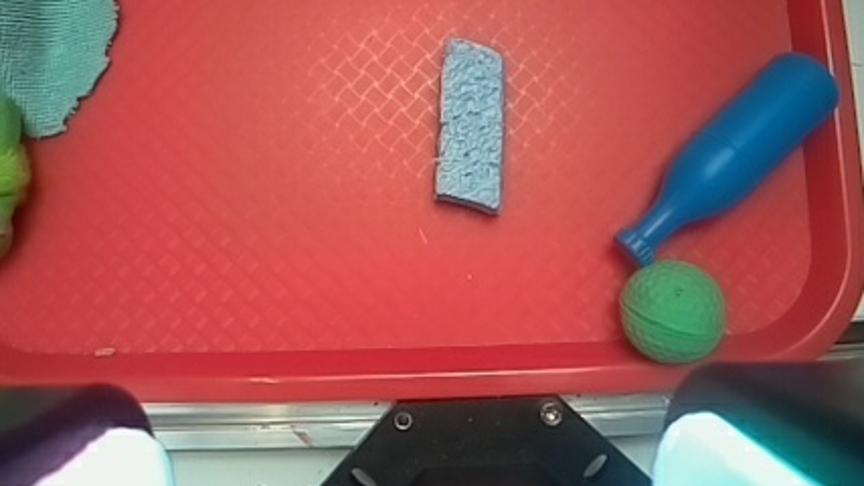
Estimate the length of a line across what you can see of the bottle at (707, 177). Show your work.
Actual span: about 10.7 cm
Edges: (629, 253), (823, 67)
Apparent span = sqrt((823 - 629)^2 + (253 - 67)^2) = 269 px
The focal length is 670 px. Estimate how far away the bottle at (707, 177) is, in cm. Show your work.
Distance = focal length * actual span / apparent span = 670 * 10.7 / 269 = 26.7 cm
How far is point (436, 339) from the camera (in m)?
0.284
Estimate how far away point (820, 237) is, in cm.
27.4
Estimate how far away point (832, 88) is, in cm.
25.8
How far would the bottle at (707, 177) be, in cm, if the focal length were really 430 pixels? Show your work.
Distance = focal length * actual span / apparent span = 430 * 10.7 / 269 = 17.1 cm
